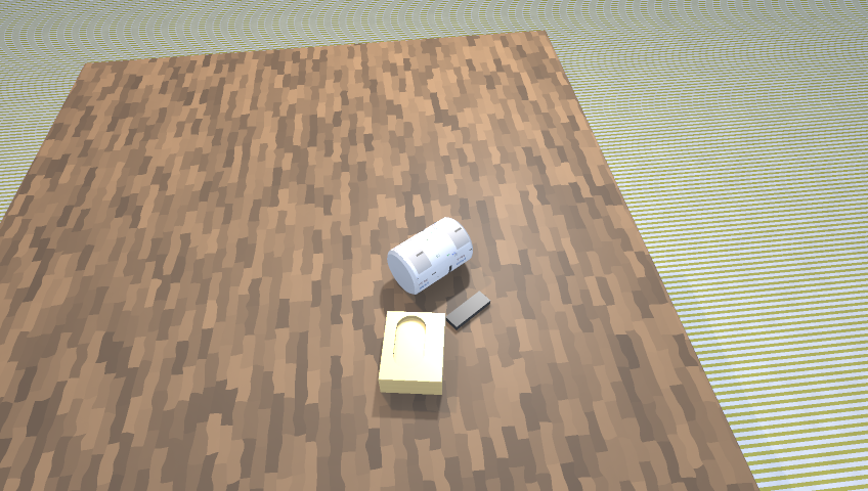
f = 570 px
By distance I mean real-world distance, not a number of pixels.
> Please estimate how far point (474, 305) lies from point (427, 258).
97 mm
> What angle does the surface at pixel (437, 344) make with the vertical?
90°
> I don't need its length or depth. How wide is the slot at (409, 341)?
40 mm
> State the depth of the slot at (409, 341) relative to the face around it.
7 mm
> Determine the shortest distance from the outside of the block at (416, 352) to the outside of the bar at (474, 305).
8 mm
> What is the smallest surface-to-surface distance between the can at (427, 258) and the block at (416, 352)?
39 mm
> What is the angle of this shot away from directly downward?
41°
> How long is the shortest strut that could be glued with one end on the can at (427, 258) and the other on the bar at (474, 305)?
48 mm
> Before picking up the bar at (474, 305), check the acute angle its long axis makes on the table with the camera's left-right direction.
42°
